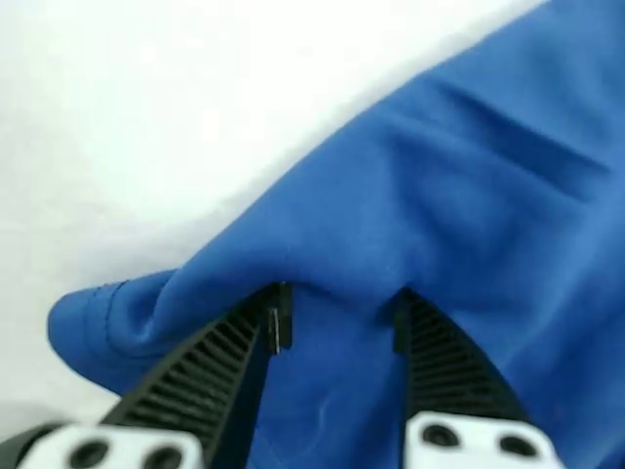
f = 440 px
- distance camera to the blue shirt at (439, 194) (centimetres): 12
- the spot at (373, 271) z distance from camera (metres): 0.12
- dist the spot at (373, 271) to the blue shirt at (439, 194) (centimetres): 3
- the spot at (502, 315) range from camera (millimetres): 130
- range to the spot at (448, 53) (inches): 4
